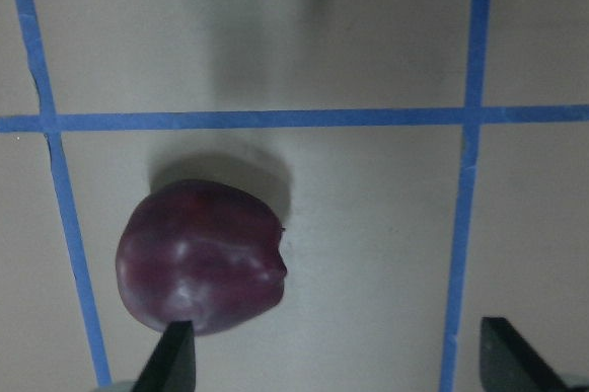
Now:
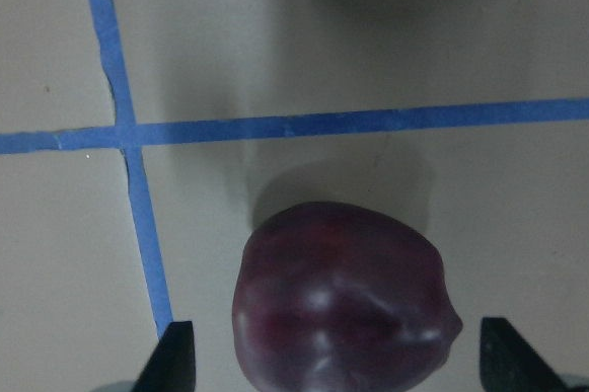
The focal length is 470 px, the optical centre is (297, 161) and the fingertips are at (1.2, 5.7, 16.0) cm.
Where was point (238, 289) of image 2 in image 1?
[121, 242]
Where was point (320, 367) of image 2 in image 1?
[178, 298]
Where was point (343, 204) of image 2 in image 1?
[219, 183]
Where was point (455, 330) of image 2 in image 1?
[283, 274]
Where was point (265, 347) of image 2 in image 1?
[136, 283]
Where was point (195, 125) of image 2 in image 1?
[102, 117]
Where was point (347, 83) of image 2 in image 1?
[219, 89]
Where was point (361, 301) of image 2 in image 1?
[210, 250]
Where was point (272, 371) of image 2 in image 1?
[142, 301]
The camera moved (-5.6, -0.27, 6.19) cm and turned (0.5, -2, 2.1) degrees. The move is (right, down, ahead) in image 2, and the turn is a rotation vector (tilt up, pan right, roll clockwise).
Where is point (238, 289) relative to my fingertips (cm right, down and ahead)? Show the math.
Same point in image 1: (121, 242)
Lens distortion: small
With the camera's turn undone = (121, 242) rotated by (-0.5, 2, -2.1) degrees = (142, 251)
Disparity in x = 142 - 238 = -96 px
Pixels from centre = 142 - 297 = -155 px
Depth = (focal length * move right - pixels from centre * move ahead) / disparity = (470 * (-5.6) - (-155) * 6.19) / (-96) = (-2632 - (-959.45)) / (-96) = -1672.55 / (-96) = 17.4 cm
Right of the camera = (x - centre x) * depth / focal length = (238 - 297) * 17.4 / 470 = -2.2 cm
Down from the camera = (y - centre y) * depth / focal length = (289 - 161) * 17.4 / 470 = 4.7 cm
From the fingertips = (right, down, depth) - fingertips = (-2.2, 4.7, 17.4) - (1.2, 5.7, 16.0) = (-3.4, -1.0, 1.4) cm
Between the fingers? maybe
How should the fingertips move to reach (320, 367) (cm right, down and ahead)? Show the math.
Same point in image 1: (178, 298)
Lens distortion: small
With the camera's turn undone = (178, 298) rotated by (-0.5, 2, -2.1) degrees = (200, 305)
Disparity in x = 200 - 320 = -120 px
Pixels from centre = 200 - 297 = -97 px
Depth = (focal length * move right - pixels from centre * move ahead) / disparity = (470 * (-5.6) - (-97) * 6.19) / (-120) = (-2632 - (-600.43)) / (-120) = -2031.57 / (-120) = 16.9 cm
Right of the camera = (x - centre x) * depth / focal length = (320 - 297) * 16.9 / 470 = 0.8 cm
Down from the camera = (y - centre y) * depth / focal length = (367 - 161) * 16.9 / 470 = 7.4 cm
From the fingertips = (right, down, depth) - fingertips = (0.8, 7.4, 16.9) - (1.2, 5.7, 16.0) = (-0.4, 1.7, 0.9) cm
Between the fingers? maybe
